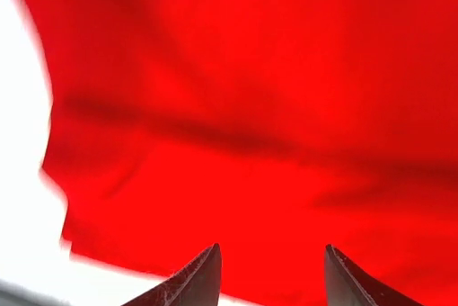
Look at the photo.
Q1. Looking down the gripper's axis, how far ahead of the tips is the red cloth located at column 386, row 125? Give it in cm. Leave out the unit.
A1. 7.8

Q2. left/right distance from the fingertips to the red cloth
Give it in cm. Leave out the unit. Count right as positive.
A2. +6.3

